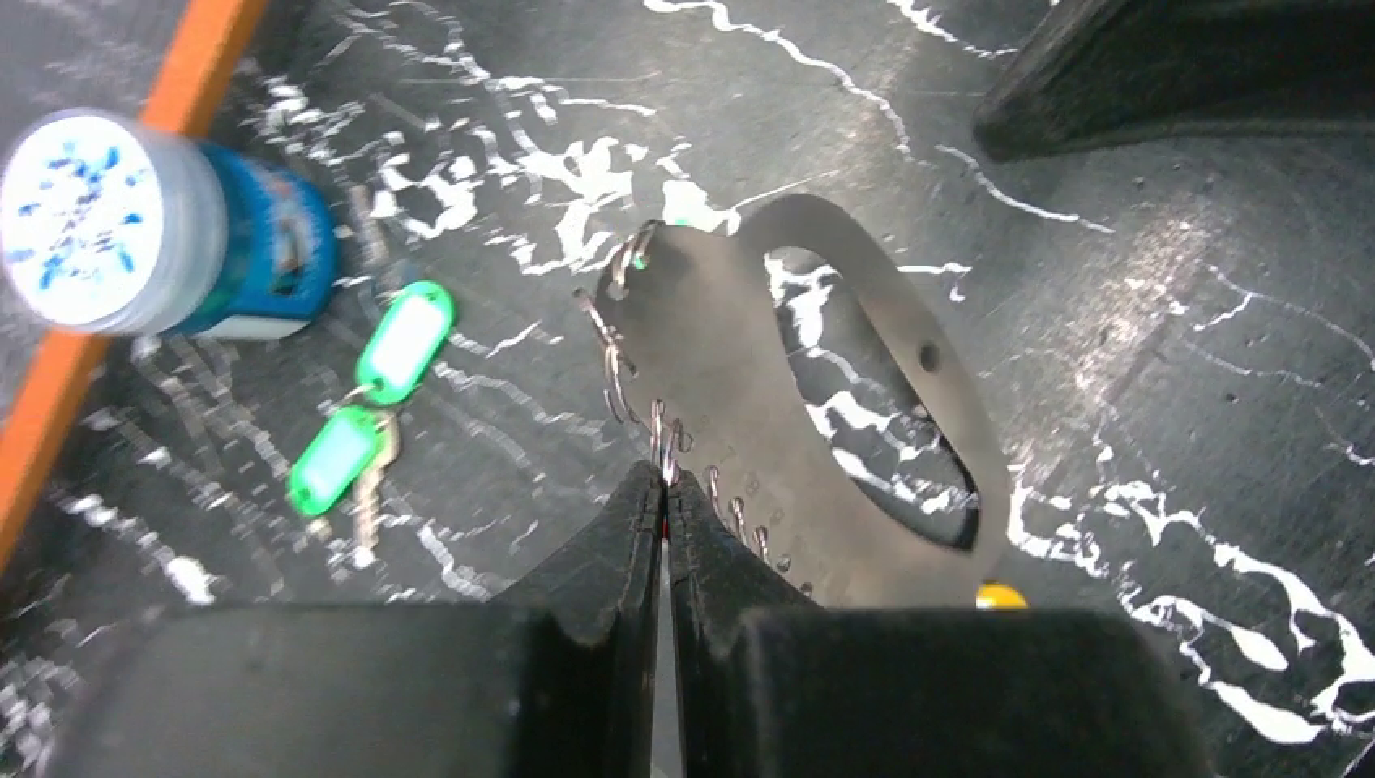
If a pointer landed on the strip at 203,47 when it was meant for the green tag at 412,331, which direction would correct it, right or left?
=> Right
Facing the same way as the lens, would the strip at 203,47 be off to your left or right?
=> Left
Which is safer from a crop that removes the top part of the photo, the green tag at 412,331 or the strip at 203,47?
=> The green tag
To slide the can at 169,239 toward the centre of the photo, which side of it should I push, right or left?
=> Left
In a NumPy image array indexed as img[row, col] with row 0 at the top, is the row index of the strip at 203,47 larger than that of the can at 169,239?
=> No
